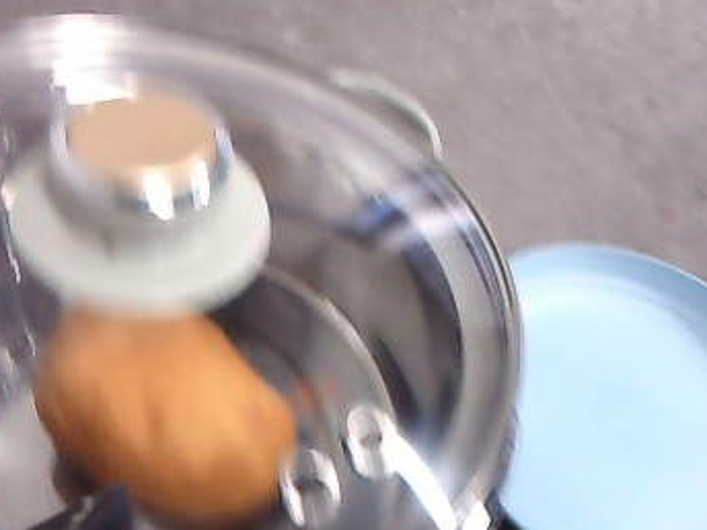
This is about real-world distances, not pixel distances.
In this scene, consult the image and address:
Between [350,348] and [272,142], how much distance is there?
8.8 cm

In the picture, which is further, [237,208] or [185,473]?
[185,473]

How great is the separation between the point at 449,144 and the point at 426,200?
234 millimetres

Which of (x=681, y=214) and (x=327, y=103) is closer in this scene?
(x=327, y=103)

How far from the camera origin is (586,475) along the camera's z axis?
435 mm

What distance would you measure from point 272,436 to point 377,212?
0.099 metres

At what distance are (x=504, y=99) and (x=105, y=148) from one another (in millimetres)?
408

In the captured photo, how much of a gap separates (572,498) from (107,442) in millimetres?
220

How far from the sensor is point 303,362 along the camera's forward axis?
1.243ft

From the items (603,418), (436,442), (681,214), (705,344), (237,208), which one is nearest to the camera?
(237,208)

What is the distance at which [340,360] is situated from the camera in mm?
381

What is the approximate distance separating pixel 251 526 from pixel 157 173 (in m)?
0.131

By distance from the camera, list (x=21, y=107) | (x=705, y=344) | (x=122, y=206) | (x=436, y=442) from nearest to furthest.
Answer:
1. (x=122, y=206)
2. (x=436, y=442)
3. (x=21, y=107)
4. (x=705, y=344)

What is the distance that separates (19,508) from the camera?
1.107 feet

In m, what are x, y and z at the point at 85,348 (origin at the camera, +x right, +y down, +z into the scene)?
(-0.088, 0.028, 0.319)

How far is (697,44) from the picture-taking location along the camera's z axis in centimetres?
71.3

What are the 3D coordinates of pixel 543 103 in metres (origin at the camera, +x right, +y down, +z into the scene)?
(0.128, -0.109, 0.629)

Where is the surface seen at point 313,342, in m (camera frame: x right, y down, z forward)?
(-0.016, 0.032, 0.386)

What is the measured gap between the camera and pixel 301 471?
0.277m

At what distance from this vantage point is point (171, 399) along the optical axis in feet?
1.019

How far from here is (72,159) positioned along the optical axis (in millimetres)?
258

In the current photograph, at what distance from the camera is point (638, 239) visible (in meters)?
0.558

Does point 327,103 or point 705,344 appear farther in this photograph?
point 705,344
